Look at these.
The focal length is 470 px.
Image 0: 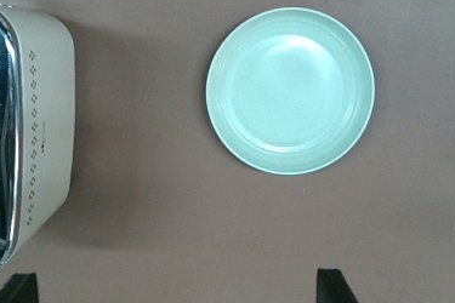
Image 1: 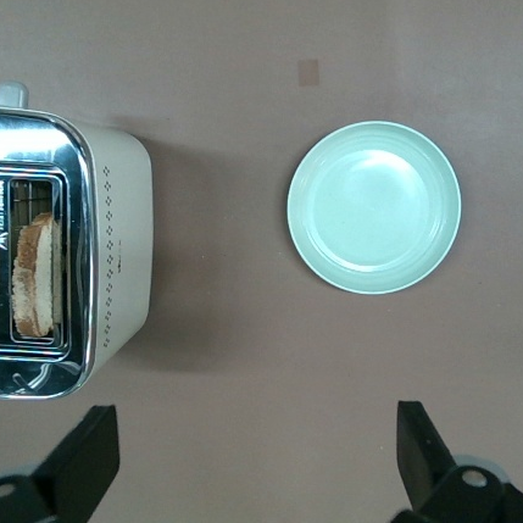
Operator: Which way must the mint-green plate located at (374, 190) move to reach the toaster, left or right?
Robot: left
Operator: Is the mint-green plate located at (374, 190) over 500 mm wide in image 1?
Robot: nope
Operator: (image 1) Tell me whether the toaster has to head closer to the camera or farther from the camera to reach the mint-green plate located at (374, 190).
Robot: farther
